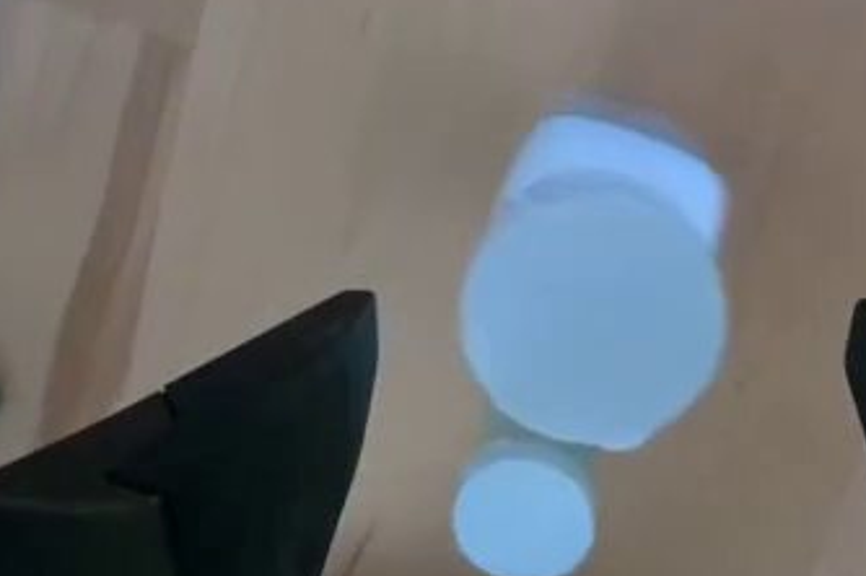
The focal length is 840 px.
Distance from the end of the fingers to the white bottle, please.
1.0 centimeters.
